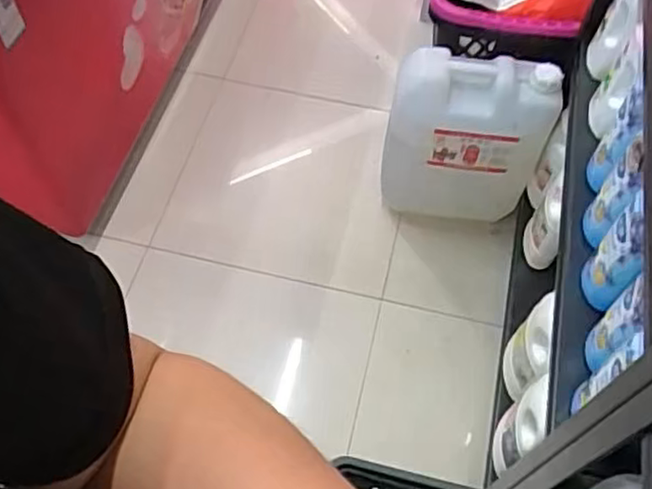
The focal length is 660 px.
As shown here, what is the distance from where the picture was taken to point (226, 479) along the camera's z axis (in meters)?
0.294

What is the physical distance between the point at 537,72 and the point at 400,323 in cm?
65.7

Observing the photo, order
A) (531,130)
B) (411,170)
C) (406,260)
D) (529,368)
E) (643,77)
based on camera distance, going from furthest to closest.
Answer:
1. (406,260)
2. (411,170)
3. (531,130)
4. (529,368)
5. (643,77)

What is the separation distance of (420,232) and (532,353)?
0.571 m

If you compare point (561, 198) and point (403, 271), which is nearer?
point (561, 198)

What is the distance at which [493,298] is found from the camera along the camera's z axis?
1.565m

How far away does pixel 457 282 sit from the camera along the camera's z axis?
1640mm

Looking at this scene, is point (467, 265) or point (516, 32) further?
point (467, 265)

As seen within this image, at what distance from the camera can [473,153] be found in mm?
1476

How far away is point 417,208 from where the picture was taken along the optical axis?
1746 millimetres

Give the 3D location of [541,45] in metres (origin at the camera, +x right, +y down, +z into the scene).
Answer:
(0.469, -0.432, 1.441)

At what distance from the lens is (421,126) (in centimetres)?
147.2

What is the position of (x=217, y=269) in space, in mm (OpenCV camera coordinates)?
(-285, 65, 1740)

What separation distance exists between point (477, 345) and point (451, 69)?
0.623 metres

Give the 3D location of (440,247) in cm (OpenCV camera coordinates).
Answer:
(29.6, 0.8, 170.3)

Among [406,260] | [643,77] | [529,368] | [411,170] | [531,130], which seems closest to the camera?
[643,77]

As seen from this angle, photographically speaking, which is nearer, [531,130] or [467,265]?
[531,130]

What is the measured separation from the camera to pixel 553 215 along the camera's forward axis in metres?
1.374

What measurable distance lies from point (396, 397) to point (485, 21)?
88.3 centimetres

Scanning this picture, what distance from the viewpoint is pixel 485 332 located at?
1.539 m

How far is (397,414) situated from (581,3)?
3.310ft

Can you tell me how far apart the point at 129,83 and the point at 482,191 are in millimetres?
1016

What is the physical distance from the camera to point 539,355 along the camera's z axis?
1.222m
